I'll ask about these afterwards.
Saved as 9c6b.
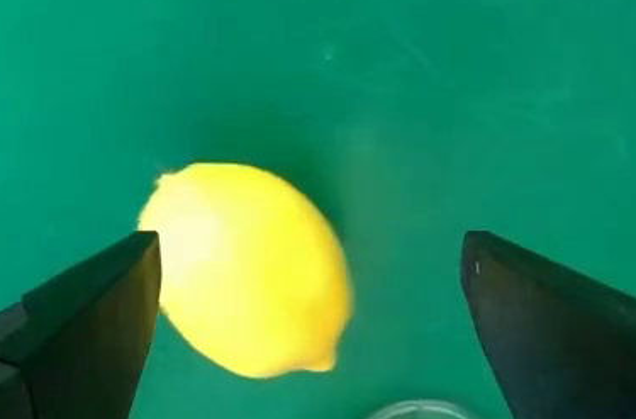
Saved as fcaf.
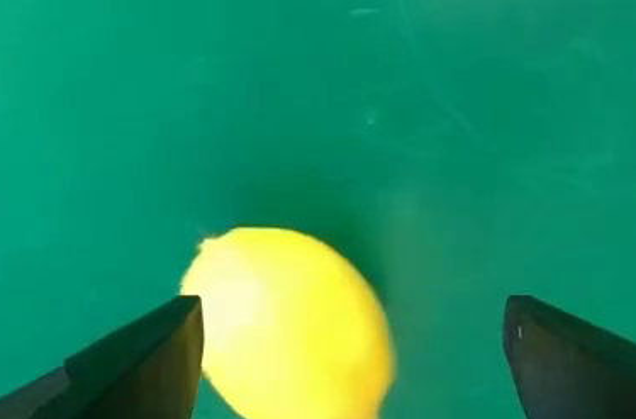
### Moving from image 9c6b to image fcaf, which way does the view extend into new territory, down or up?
up

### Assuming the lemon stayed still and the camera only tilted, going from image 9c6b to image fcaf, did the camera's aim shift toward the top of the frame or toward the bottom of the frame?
toward the top of the frame

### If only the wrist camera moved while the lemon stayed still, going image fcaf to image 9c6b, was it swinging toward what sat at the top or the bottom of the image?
the bottom

